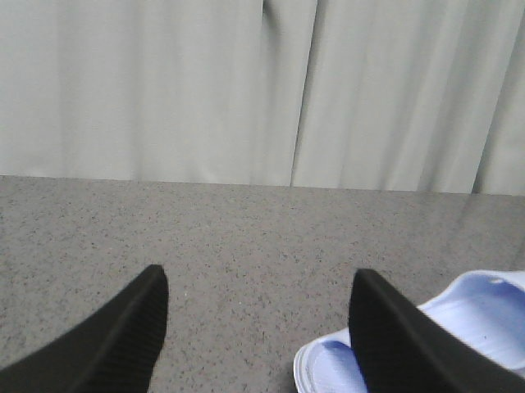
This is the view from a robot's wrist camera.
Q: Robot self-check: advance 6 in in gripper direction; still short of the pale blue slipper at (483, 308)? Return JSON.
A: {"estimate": true}
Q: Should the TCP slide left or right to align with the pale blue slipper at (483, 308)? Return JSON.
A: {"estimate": "right"}
